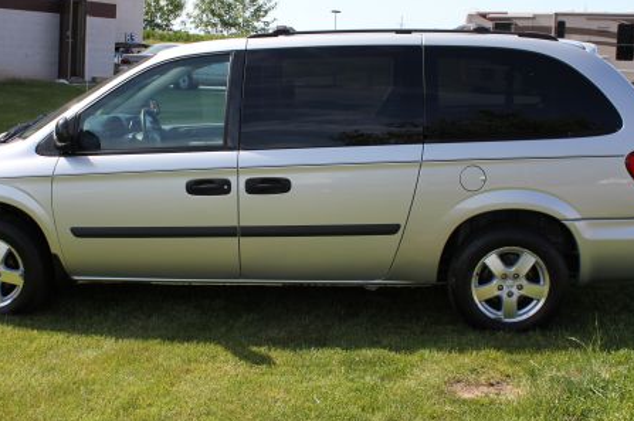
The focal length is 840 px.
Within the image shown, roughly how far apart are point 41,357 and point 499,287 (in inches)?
103

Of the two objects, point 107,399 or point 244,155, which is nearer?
point 107,399

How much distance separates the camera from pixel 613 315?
5.36m

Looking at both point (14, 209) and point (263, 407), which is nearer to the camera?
point (263, 407)

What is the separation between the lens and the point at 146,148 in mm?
4973

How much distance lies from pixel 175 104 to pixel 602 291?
10.5 ft

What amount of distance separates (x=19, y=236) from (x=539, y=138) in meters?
3.15

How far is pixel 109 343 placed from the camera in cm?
474

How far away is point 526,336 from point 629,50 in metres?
24.1

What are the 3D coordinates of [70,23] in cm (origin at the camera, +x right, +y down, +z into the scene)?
(-744, -565, 2488)

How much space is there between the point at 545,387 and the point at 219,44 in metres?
2.74

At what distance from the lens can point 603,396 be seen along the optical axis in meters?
4.01

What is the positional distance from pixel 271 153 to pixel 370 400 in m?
1.57

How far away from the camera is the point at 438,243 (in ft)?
16.2

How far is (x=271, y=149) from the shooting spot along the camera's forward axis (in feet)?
16.0

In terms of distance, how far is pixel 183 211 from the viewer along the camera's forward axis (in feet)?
16.1

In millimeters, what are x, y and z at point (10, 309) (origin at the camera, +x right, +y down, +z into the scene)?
(-1894, 614, 5140)

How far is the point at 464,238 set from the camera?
4992mm

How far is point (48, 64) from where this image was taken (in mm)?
24908

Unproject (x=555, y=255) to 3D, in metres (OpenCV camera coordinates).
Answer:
(1.36, 0.26, 4.84)
